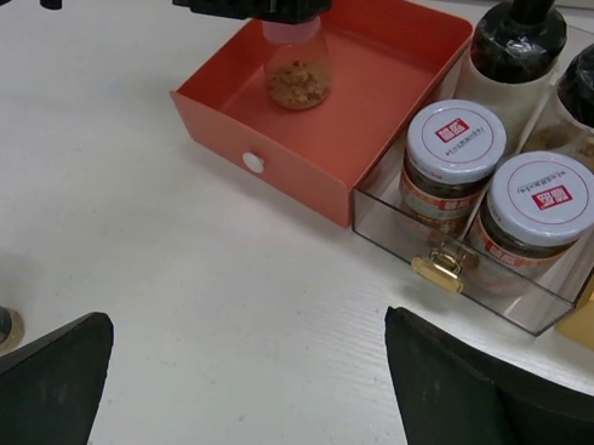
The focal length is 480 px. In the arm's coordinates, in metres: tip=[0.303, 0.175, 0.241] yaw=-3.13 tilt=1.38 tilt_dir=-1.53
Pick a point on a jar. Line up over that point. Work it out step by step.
Jar: at (541, 205)
Going straight down, the gripper lands at: (307, 431)
Error right in the image ≈ 0.153 m
Error up in the image ≈ 0.105 m
Image right, in the arm's axes = (cos(yaw), sin(yaw)) = (cos(-3.13), sin(-3.13)) = (-1.000, -0.012)
Image up, in the arm's axes = (-sin(yaw), cos(yaw)) = (0.012, -1.000)
Move = error right × image right + error up × image up = 0.153 × (-1.000, -0.012) + 0.105 × (0.012, -1.000) = (-0.152, -0.107) m
Goal = tip + move = (0.303, 0.175) + (-0.152, -0.107) = (0.151, 0.068) m
Length of the move = √((-0.152)² + (-0.107)²) = 0.186 m
Lined up before moving (within 0.02 m)? 0.186 ≥ 0.02, so no
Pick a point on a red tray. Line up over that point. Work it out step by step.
Red tray: at (395, 47)
Going straight down, the gripper lands at: (307, 431)
Error right in the image ≈ 0.108 m
Error up in the image ≈ 0.348 m
Image right, in the arm's axes = (cos(yaw), sin(yaw)) = (cos(-3.13), sin(-3.13)) = (-1.000, -0.012)
Image up, in the arm's axes = (-sin(yaw), cos(yaw)) = (0.012, -1.000)
Move = error right × image right + error up × image up = 0.108 × (-1.000, -0.012) + 0.348 × (0.012, -1.000) = (-0.104, -0.349) m
Goal = tip + move = (0.303, 0.175) + (-0.104, -0.349) = (0.199, -0.174) m
Length of the move = √((-0.104)² + (-0.349)²) = 0.364 m
Lined up before moving (within 0.02 m)? 0.364 ≥ 0.02, so no
